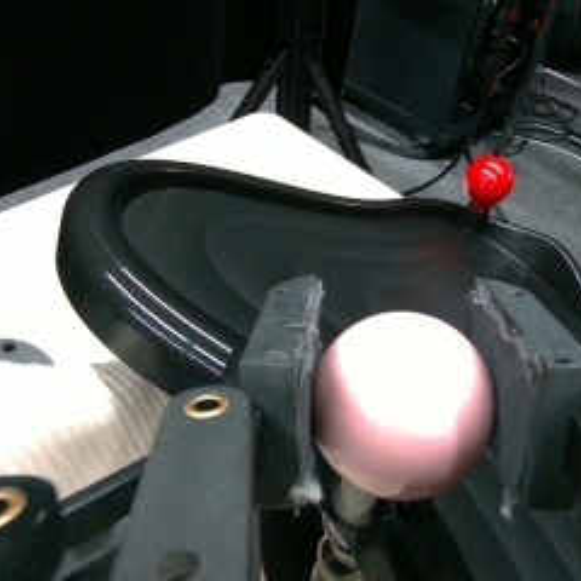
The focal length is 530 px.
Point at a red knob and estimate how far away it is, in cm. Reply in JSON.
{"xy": [490, 180], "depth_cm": 32.4}
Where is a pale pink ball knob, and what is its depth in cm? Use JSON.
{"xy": [403, 405], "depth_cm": 7.9}
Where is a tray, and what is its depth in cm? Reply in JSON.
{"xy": [202, 248], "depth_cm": 17.6}
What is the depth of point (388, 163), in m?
1.662
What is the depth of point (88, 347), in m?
0.378
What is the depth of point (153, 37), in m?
1.218
